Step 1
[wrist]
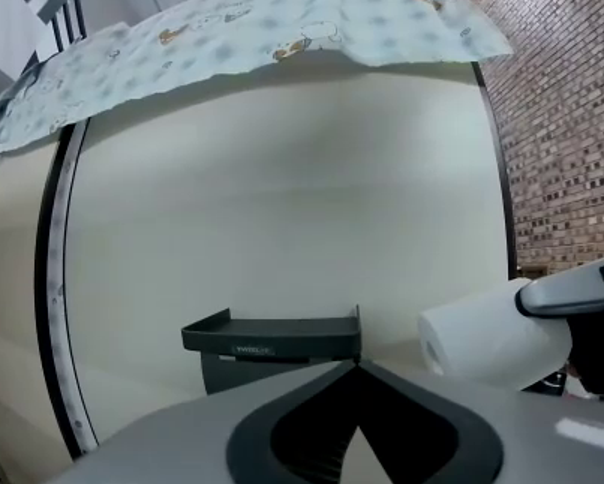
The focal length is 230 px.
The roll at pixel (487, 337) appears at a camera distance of 11.2cm.
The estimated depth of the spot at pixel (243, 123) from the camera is 34.1cm.
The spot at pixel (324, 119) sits 31.3cm from the camera.
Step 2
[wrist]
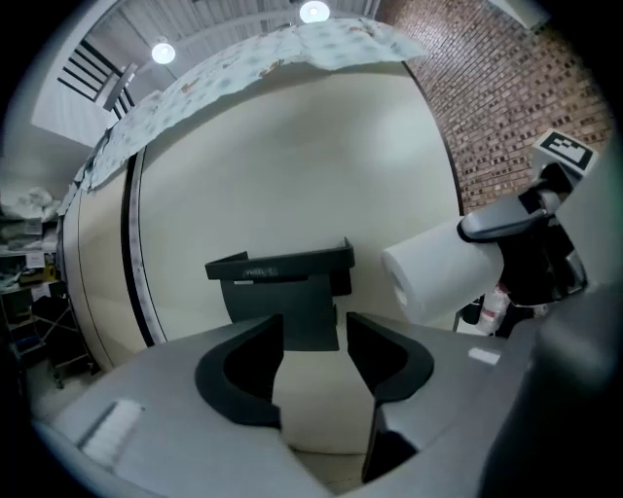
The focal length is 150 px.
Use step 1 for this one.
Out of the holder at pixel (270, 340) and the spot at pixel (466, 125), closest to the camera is the holder at pixel (270, 340).
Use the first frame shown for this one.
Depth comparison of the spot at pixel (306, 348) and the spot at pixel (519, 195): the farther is the spot at pixel (519, 195).
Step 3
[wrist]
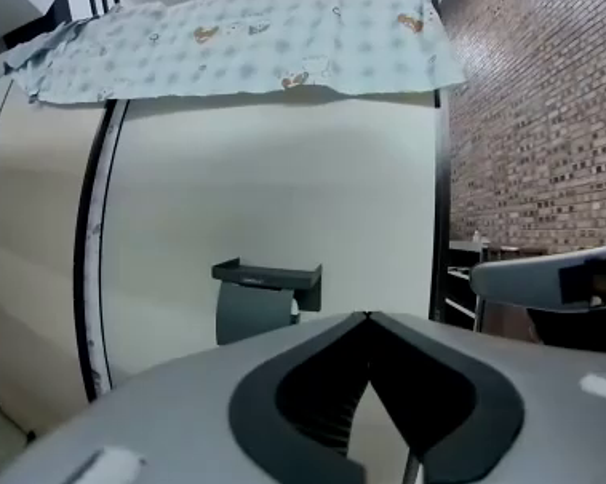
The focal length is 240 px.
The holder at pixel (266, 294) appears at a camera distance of 39.5cm.
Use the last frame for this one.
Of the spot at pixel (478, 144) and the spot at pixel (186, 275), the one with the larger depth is the spot at pixel (478, 144).
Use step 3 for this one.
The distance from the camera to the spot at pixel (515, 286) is 9.9cm.
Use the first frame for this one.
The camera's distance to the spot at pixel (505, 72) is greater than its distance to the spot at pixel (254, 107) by 103.0cm.
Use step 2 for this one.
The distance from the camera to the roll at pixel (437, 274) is 10.1cm.
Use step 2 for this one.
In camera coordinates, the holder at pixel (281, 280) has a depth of 14.1cm.
